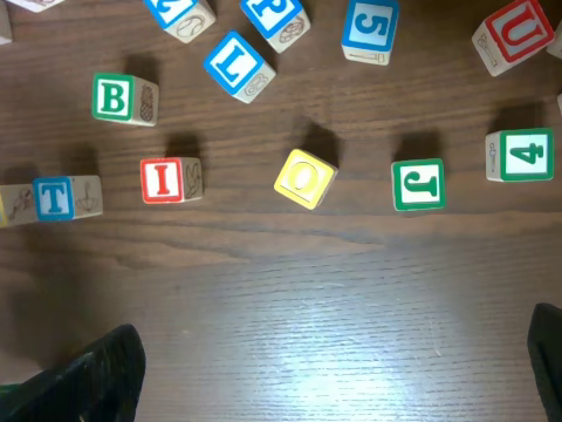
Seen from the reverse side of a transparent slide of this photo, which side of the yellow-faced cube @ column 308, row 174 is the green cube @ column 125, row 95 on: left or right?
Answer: right
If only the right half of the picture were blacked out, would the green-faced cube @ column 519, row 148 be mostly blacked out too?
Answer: yes
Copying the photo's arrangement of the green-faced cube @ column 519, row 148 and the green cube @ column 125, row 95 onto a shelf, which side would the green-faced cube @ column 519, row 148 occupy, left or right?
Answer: right
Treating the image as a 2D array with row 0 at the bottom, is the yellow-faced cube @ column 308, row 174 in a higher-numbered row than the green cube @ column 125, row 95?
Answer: no
